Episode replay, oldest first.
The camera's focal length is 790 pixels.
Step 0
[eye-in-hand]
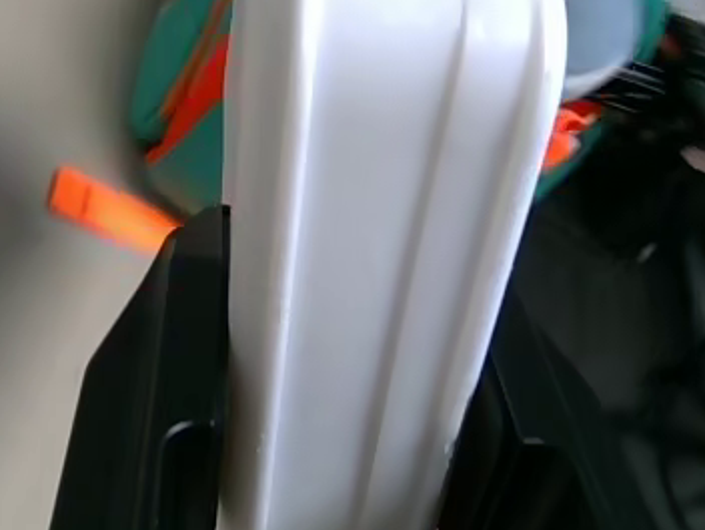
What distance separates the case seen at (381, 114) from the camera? 7.2 centimeters
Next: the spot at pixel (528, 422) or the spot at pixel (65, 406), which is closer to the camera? the spot at pixel (528, 422)
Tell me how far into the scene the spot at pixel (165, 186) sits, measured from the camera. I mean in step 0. 36.4 centimeters
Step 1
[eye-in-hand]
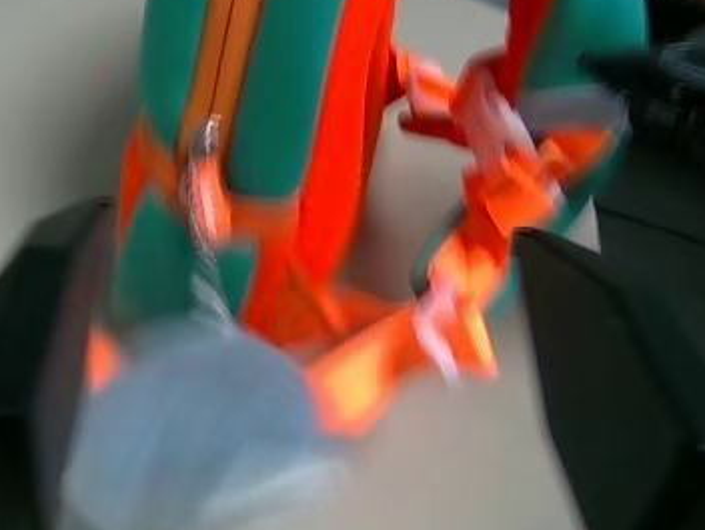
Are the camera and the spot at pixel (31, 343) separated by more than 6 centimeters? yes
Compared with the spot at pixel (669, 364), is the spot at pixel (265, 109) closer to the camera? no
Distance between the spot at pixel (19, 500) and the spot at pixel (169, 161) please 17.7 centimeters
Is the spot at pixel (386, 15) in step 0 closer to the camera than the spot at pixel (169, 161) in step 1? yes
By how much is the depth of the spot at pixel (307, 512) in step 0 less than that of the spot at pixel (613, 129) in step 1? 21.6 centimeters
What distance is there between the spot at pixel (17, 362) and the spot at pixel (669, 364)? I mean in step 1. 7.2 centimeters
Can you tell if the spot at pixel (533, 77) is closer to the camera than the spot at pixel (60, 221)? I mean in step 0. yes
